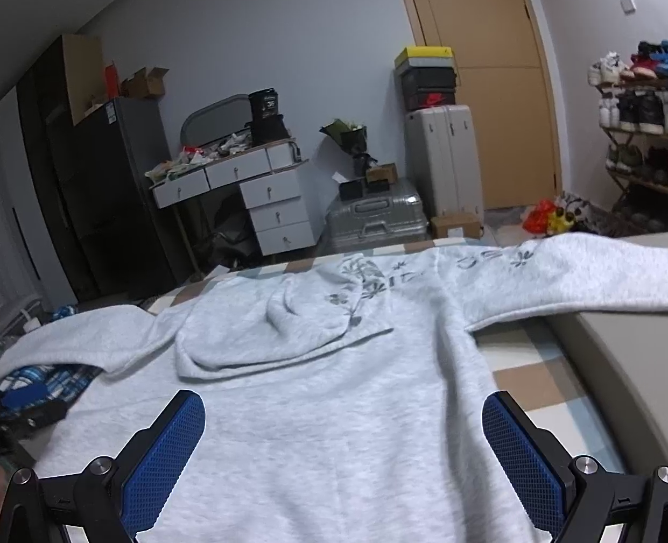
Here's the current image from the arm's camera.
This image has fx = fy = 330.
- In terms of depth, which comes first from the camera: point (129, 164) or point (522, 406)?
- Point (522, 406)
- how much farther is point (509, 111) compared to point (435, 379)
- 145 cm
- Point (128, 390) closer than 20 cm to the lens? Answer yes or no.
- No
